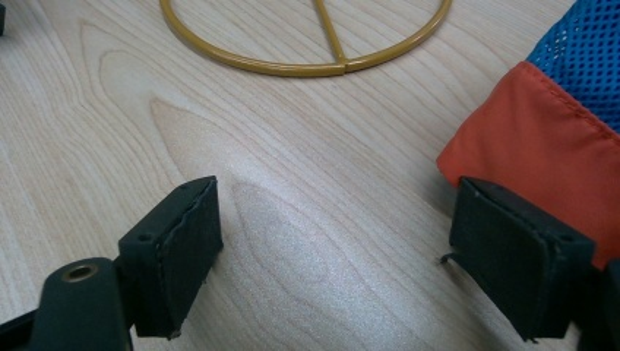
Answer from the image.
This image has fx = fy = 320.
measured depth of the hat stand @ (307, 68): 0.137 m
dist point (196, 186) to point (233, 240): 0.027 m
point (190, 78) distance to camera: 0.139 m
range to point (189, 256): 0.071 m
line length point (234, 168) to point (202, 323): 0.052 m
nearer the camera, point (234, 168) or point (202, 323): point (202, 323)
